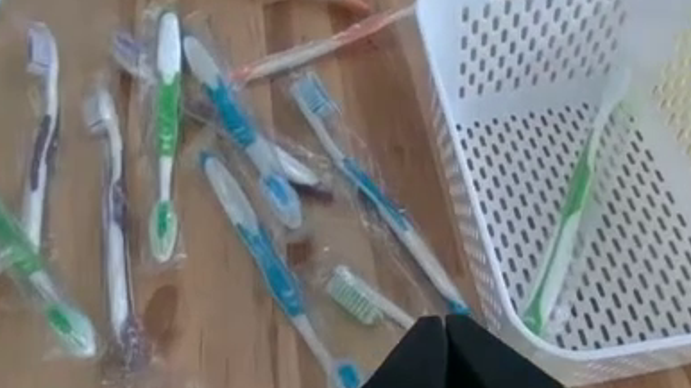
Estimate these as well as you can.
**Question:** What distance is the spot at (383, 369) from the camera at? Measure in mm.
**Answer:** 79 millimeters

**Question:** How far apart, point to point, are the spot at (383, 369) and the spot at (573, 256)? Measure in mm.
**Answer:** 228 millimeters

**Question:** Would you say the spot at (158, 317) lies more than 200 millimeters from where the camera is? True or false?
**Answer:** True

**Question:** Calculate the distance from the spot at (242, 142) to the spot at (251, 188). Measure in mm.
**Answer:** 28 millimeters

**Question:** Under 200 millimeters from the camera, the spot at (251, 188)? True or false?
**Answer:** False

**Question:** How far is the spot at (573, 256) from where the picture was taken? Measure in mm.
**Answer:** 279 millimeters

